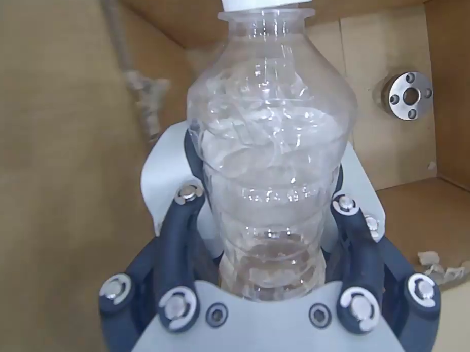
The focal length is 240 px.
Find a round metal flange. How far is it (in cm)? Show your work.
Position in the image: (407, 94)
Opposite edges: (381, 95), (432, 95)
Span in the image = 432 - 381 = 51 px
True span ≈ 5.8 cm
Distance from the camera = focal length * true span / span in the image = 240 * 5.8 / 51 = 27.3 cm
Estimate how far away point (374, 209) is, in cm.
9.1
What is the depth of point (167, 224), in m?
0.081
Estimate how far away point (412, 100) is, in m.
0.266
